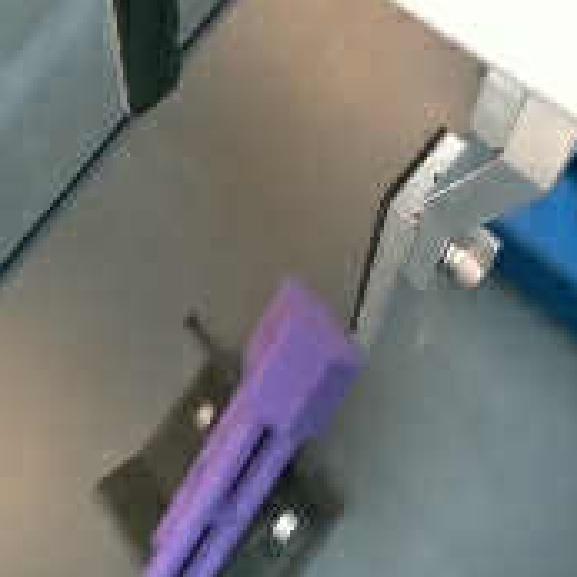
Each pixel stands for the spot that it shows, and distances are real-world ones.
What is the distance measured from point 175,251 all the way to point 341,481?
176mm

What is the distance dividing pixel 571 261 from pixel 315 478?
0.573ft

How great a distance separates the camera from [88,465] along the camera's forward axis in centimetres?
36.3

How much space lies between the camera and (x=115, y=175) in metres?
0.417

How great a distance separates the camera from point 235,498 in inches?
11.50

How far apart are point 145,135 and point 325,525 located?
0.879 ft

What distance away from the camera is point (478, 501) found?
33.8 centimetres

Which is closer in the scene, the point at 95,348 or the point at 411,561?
the point at 411,561

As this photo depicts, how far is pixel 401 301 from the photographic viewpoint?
1.221ft

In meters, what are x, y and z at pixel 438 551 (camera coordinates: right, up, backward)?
(0.092, -0.122, -0.333)

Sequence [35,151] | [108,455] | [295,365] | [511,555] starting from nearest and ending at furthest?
[295,365] → [511,555] → [108,455] → [35,151]

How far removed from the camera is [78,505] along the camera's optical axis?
1.172ft

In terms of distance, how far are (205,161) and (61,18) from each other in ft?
0.459

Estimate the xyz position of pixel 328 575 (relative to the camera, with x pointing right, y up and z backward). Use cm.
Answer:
(2.5, -13.7, -33.4)

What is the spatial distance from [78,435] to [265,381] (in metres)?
0.192

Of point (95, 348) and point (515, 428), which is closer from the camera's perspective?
point (515, 428)

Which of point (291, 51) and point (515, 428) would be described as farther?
point (291, 51)

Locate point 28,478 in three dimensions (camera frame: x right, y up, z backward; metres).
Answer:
(-0.193, -0.106, -0.365)

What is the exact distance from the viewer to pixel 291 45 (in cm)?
43.0

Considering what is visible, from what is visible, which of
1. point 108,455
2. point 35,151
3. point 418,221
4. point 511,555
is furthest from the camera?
point 35,151

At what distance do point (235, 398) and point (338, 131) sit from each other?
19.2 cm

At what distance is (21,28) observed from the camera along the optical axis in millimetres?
377

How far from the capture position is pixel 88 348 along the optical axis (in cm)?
38.4
